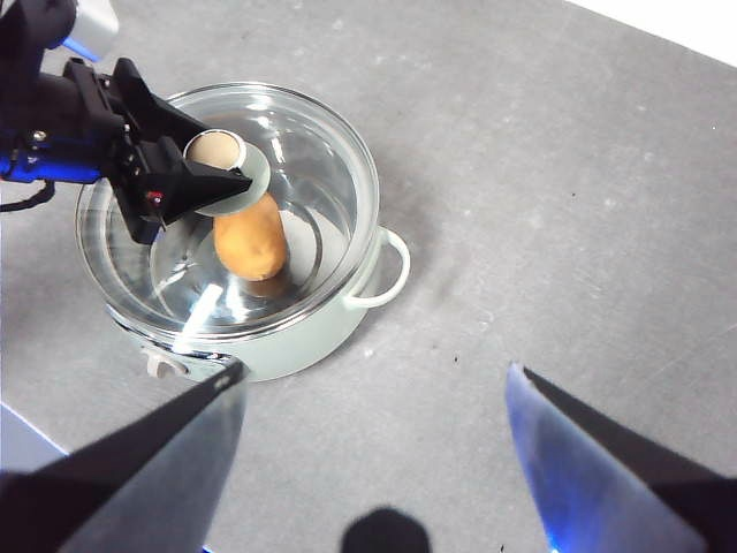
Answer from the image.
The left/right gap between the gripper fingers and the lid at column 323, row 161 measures 1.9 inches left.
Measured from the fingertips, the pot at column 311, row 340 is 11.6 inches away.
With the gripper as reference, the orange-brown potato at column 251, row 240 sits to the left.
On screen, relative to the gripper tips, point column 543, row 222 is higher.
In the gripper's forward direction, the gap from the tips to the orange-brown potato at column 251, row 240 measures 12.2 inches.
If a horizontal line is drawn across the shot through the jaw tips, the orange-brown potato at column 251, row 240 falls above it.
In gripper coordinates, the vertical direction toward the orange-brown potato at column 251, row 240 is down.
